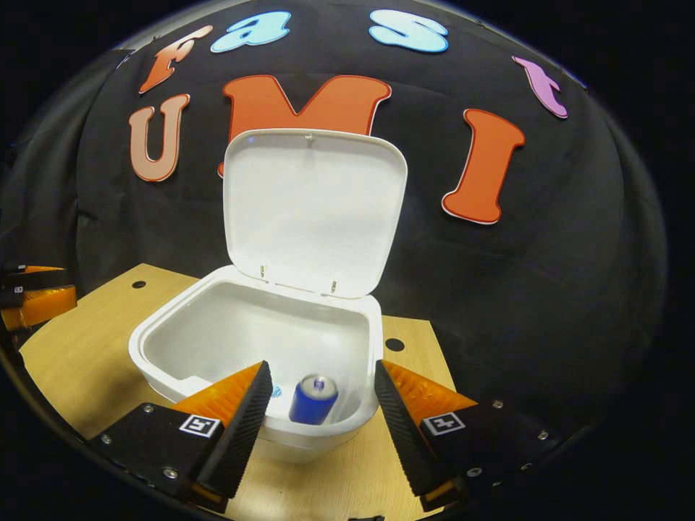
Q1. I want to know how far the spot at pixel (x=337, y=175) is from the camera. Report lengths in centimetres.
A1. 19.6 cm

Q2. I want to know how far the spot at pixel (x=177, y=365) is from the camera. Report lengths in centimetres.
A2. 16.0 cm

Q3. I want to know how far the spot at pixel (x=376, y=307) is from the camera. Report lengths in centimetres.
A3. 23.8 cm

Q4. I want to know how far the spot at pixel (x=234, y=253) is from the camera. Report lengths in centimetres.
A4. 25.0 cm

